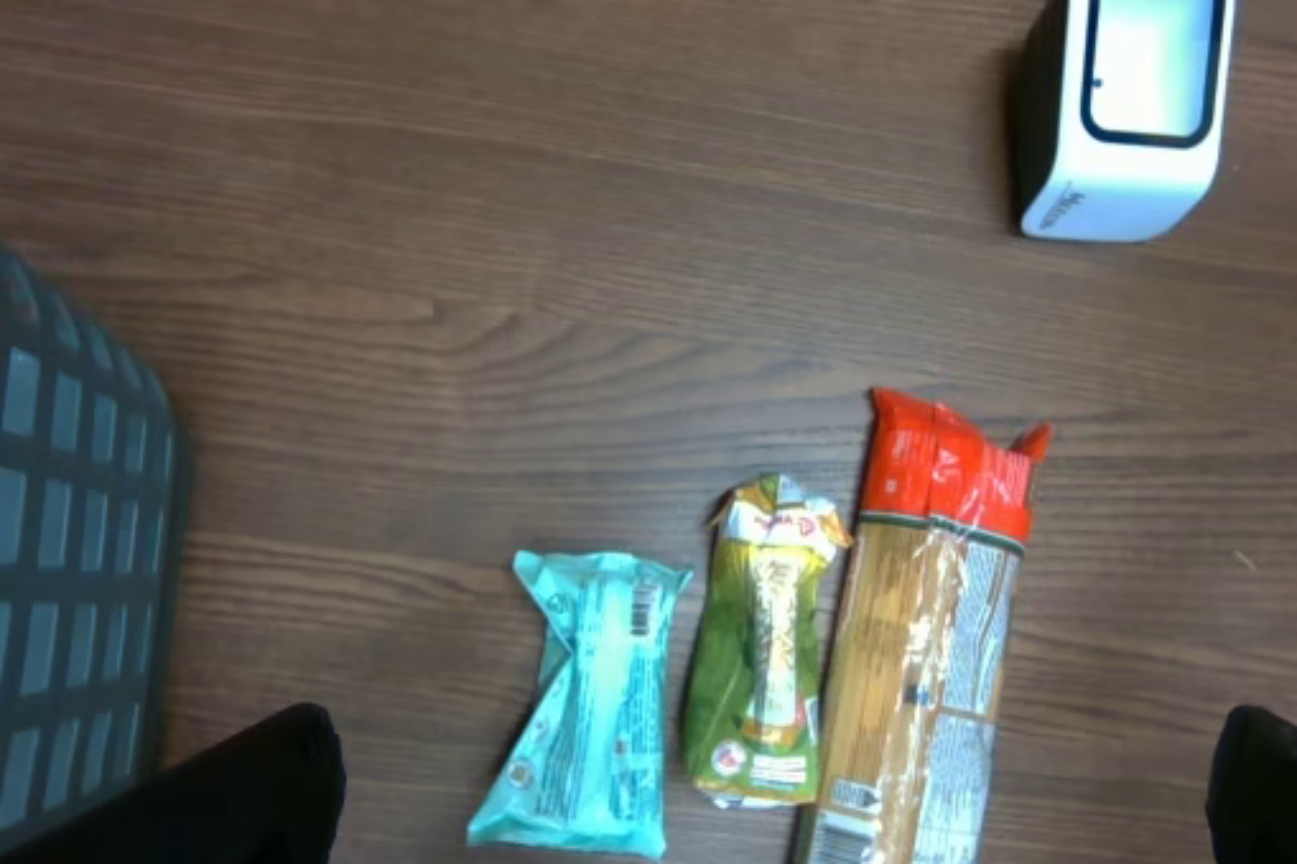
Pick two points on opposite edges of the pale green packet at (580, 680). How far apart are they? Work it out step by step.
Actual size ≈ 12.1 cm
Endpoints: (565, 848), (592, 556)
Size in the image = √((592 − 565)² + (848 − 556)²) = 293 px
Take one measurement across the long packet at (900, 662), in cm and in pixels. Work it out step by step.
Actual size ≈ 7.6 cm
Endpoints: (834, 651), (999, 680)
Size in the image = √((999 − 834)² + (680 − 651)²) = 168 px
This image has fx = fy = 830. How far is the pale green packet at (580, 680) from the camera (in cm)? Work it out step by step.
Depth = focal length × actual size / size in the image = 830 × 12.1 / 293 = 34.3 cm
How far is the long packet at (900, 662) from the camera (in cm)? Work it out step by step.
Depth = focal length × actual size / size in the image = 830 × 7.6 / 168 = 37.5 cm
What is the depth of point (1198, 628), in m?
0.44
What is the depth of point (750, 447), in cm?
41.4
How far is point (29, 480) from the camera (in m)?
0.24
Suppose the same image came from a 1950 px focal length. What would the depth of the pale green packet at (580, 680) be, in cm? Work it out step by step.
Depth = focal length × actual size / size in the image = 1950 × 12.1 / 293 = 80.5 cm
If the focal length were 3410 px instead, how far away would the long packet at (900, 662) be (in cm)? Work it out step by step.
Depth = focal length × actual size / size in the image = 3410 × 7.6 / 168 = 154.3 cm
